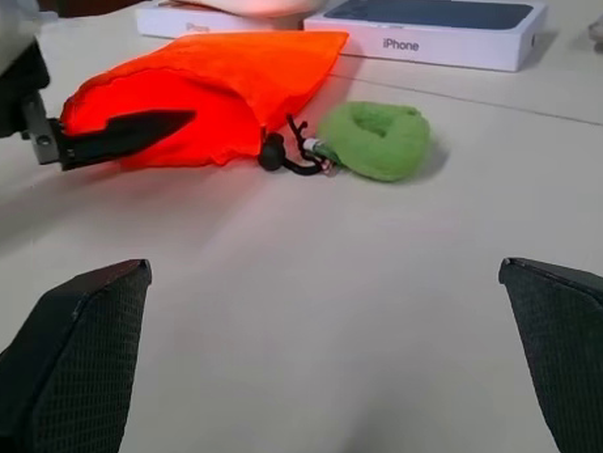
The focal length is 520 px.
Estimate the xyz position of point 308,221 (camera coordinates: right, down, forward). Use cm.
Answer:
(0.3, -0.2, 23.4)

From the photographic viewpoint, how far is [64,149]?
0.251m

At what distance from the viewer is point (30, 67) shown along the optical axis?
0.735 feet

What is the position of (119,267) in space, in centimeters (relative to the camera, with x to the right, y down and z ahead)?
(-3.3, 0.8, 9.3)

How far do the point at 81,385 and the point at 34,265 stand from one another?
175 millimetres

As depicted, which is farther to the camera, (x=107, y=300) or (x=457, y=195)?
(x=457, y=195)

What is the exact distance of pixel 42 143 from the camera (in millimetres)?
244

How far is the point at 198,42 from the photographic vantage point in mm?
379

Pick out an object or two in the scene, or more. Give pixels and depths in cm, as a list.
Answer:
- pouch [207, 92]: 27.3 cm

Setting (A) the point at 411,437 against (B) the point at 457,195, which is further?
(B) the point at 457,195

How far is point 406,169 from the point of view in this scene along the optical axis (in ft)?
0.833

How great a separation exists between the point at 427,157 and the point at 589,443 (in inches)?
8.47

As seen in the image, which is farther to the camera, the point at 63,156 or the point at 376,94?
the point at 376,94

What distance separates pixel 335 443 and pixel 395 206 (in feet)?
0.411

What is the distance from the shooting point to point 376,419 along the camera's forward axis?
146 millimetres

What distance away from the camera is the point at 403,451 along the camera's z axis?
0.451ft

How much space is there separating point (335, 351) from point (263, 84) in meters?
0.172

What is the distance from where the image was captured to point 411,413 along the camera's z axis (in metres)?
0.147
